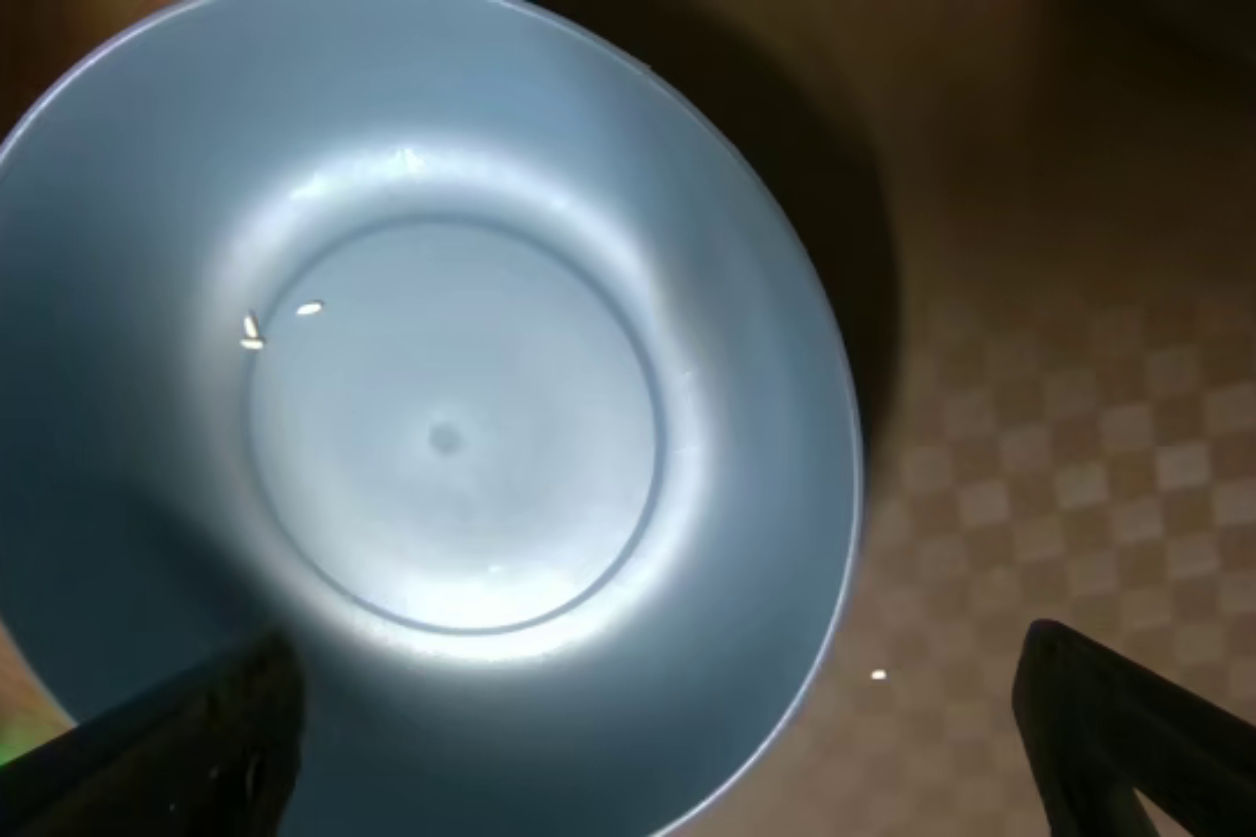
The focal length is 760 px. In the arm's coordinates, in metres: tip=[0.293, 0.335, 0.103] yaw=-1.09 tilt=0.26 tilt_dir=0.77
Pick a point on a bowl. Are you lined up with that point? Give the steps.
Bowl: at (394, 380)
Spot straight below the gripper: (674, 476)
Gap right in the image ≈ -0.075 m
Gap up in the image ≈ 0.025 m
Image right, in the arm's axes = (cos(yaw), sin(yaw)) = (cos(-1.09), sin(-1.09)) = (0.462, -0.887)
Image up, in the arm's axes = (-sin(yaw), cos(yaw)) = (0.887, 0.462)
Move = gap right × image right + gap up × image up = -0.075 × (0.462, -0.887) + 0.025 × (0.887, 0.462) = (-0.012, 0.078) m
Goal = tip + move = (0.293, 0.335) + (-0.012, 0.078) = (0.281, 0.413) m
Length of the move = √((-0.012)² + 0.078²) = 0.079 m
Lined up (within 0.02 m)? 0.079 ≥ 0.02, so no
